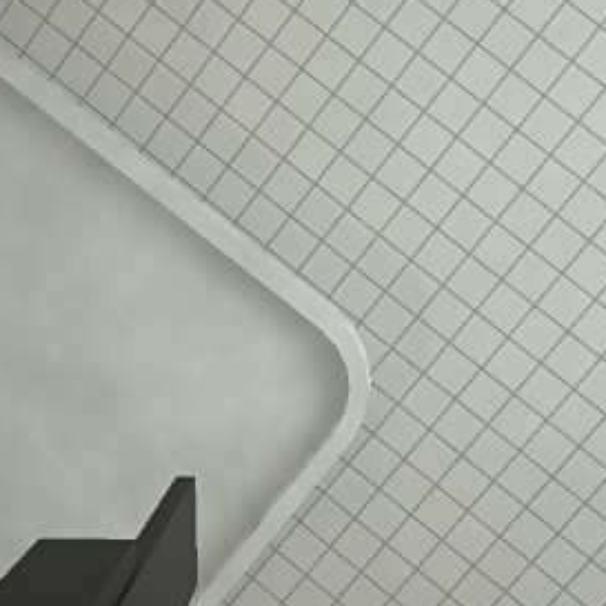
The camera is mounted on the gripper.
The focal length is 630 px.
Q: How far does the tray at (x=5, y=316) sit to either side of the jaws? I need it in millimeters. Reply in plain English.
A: For the fingers to line up with the tray at (x=5, y=316), the hand should shift 161 millimeters left.
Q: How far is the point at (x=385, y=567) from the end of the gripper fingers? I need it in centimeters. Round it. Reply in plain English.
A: The point at (x=385, y=567) sits 17 centimeters from the gripper's fingertips.
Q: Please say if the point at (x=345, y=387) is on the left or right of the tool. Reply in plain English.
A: To center on the point at (x=345, y=387), the arm must translate left.
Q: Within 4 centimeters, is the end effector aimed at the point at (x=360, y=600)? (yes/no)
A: No
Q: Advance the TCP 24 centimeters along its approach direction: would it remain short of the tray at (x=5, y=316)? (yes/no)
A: No
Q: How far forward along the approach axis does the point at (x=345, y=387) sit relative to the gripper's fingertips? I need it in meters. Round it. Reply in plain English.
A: Along where the gripper points, the separation between its tips and the point at (x=345, y=387) is 0.14 meters.
